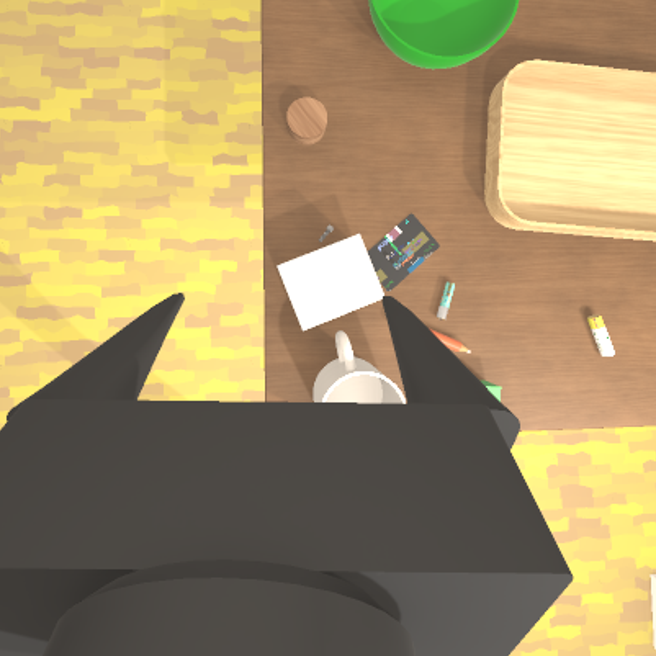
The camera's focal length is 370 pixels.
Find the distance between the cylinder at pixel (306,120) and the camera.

Around 15.7 inches.

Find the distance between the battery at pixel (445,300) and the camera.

Around 17.6 inches.

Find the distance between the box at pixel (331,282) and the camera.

Around 15.3 inches.

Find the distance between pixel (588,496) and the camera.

Around 56.6 inches.

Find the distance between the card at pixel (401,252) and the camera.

Around 17.6 inches.

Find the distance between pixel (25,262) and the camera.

Around 45.3 inches.

